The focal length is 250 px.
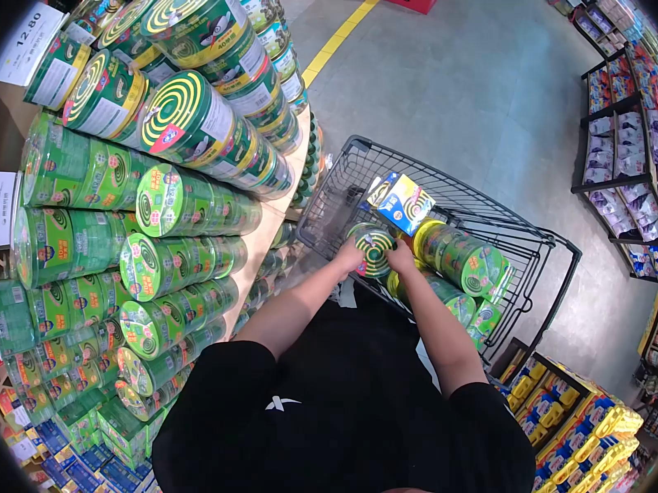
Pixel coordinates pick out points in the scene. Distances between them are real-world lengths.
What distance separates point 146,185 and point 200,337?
0.48 metres

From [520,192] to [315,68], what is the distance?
1.55m

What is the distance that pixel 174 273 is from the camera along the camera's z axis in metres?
0.43

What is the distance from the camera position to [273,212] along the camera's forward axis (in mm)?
768

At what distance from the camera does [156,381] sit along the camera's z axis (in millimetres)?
408

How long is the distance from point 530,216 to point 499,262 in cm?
109.9

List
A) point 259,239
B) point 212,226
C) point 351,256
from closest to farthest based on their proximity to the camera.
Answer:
point 212,226, point 351,256, point 259,239

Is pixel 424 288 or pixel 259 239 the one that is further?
pixel 259 239

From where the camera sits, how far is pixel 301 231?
71.1 cm

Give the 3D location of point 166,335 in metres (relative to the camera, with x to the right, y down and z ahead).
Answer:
(-0.333, 0.181, 0.414)

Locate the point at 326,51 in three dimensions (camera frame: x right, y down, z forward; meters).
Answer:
(-0.026, -1.264, 1.278)

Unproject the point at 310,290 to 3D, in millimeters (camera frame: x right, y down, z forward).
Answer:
(-37, 86, 487)

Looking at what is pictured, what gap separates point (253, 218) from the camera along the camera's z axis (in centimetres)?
71.1

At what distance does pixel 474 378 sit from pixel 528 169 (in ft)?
5.29

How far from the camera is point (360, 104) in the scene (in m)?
1.31

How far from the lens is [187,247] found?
18.59 inches

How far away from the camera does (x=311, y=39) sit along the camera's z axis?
1283 mm

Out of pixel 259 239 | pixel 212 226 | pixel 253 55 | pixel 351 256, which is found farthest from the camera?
pixel 259 239

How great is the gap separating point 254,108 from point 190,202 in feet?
0.72

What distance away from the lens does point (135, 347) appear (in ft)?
1.28

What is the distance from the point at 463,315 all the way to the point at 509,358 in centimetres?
124.4

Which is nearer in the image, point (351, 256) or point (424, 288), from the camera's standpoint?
point (424, 288)

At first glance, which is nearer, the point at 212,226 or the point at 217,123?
the point at 217,123
